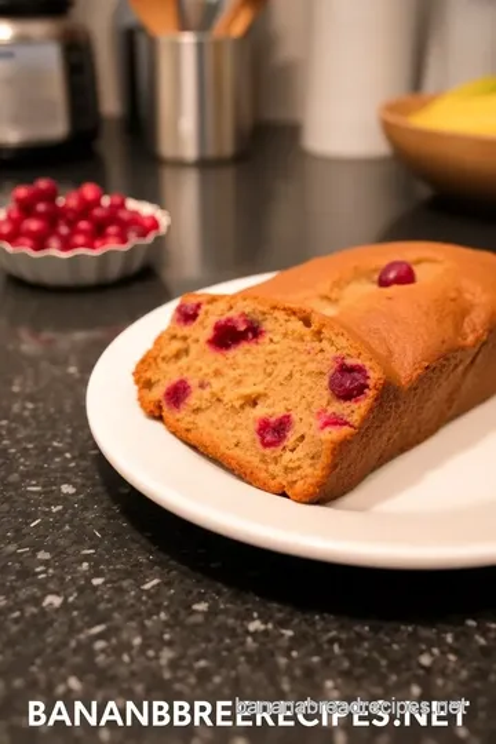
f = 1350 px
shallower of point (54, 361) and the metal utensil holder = point (54, 361)
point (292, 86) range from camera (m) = 1.813
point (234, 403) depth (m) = 0.922
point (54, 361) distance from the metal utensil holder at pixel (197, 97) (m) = 0.586
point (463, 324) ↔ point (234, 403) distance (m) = 0.181
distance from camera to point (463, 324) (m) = 0.975
